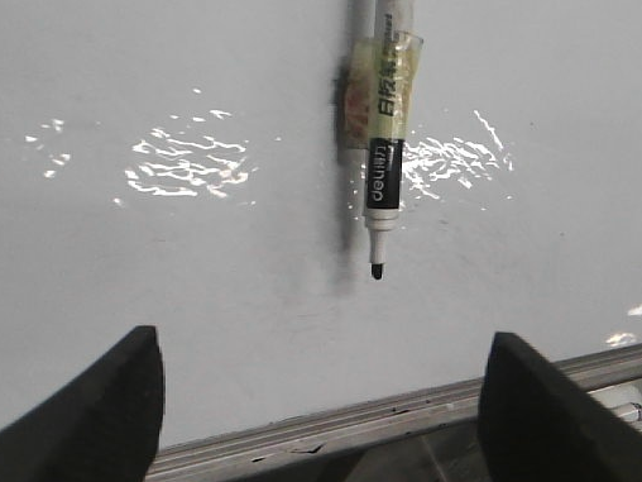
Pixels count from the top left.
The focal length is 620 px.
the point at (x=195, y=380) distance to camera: 23.7 centimetres
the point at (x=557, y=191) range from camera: 30.5 centimetres
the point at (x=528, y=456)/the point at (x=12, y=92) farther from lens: The point at (x=12, y=92)
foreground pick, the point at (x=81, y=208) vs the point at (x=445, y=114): The point at (x=81, y=208)
